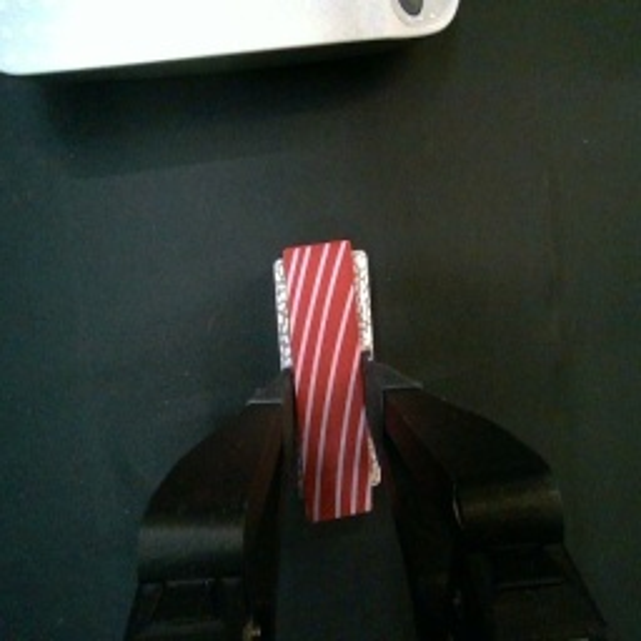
What is the distance between point (x=71, y=411) and point (x=143, y=269), measured point to point? Answer in metres.
around 0.051 meters
What's the depth to point (x=71, y=411)? Answer in metres.
around 0.153 meters
From the camera, how far is point (x=98, y=361)? Answer in metres.
around 0.154 meters
Please determine how far apart point (x=259, y=281) and point (x=98, y=361) are. Answer in metres.
around 0.067 meters
How far is point (x=259, y=281) from me, looking through this camera? Answer in metres.
around 0.160 meters
I need to know: is point (x=138, y=434) over 0.3 meters from the camera? Reply YES or NO.
NO
Depth to point (x=389, y=171), please. Answer in metres.
around 0.165 meters
